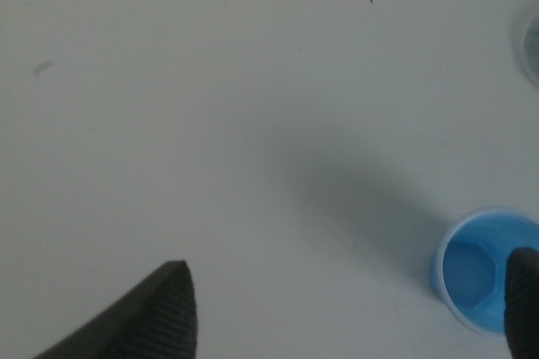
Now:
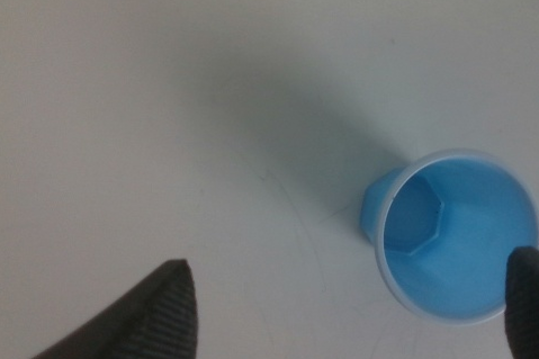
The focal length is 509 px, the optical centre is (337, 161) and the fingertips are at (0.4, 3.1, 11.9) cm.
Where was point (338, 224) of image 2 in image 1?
[412, 284]
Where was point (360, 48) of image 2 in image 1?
[418, 150]
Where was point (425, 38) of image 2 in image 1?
[467, 139]
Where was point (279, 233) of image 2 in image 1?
[367, 292]
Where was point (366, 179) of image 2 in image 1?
[432, 247]
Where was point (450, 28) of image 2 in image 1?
[486, 130]
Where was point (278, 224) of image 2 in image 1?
[365, 285]
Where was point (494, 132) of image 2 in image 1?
[532, 205]
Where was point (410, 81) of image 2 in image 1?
[458, 171]
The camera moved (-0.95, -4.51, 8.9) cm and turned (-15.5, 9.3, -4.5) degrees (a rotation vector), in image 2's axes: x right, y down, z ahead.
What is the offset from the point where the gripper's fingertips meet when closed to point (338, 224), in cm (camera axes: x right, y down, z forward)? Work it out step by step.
Match in image 1: (412, 284)
Lens distortion: small
With the camera's turn undone = (412, 284) rotated by (15.5, -9.3, 4.5) degrees = (323, 145)
Shift in y = 145 - 224 = -79 px
Pixels from centre = 145 - 161 = -16 px
Depth = (focal length × move down - pixels from centre × move ahead) / shift = (509 × (-4.51) - (-16) × 8.9) / (-79) = (-2295.59 - (-142.4)) / (-79) = -2153.19 / (-79) = 27.3 cm
Right of the camera = (x - centre x) × depth / focal length = (338 - 337) × 27.3 / 509 = 0.1 cm
Down from the camera = (y - centre y) × depth / focal length = (224 - 161) × 27.3 / 509 = 3.4 cm
From the fingertips = (right, down, depth) - fingertips = (0.1, 3.4, 27.3) - (0.4, 3.1, 11.9) = (-0.3, 0.3, 15.4) cm
Between the fingers? no
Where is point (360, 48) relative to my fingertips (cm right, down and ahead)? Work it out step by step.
Match in image 1: (418, 150)
Lens distortion: small
With the camera's turn undone = (418, 150) rotated by (15.5, -9.3, 4.5) degrees = (342, 12)
Shift in y = 12 - 48 = -36 px
Pixels from centre = 12 - 161 = -149 px
Depth = (focal length × move down - pixels from centre × move ahead) / shift = (509 × (-4.51) - (-149) × 8.9) / (-36) = (-2295.59 - (-1326.1)) / (-36) = -969.49 / (-36) = 26.9 cm
Right of the camera = (x - centre x) × depth / focal length = (360 - 337) × 26.9 / 509 = 1.2 cm
Down from the camera = (y - centre y) × depth / focal length = (48 - 161) × 26.9 / 509 = -6.0 cm
From the fingertips = (right, down, depth) - fingertips = (1.2, -6.0, 26.9) - (0.4, 3.1, 11.9) = (0.8, -9.1, 15.0) cm
Between the fingers? no
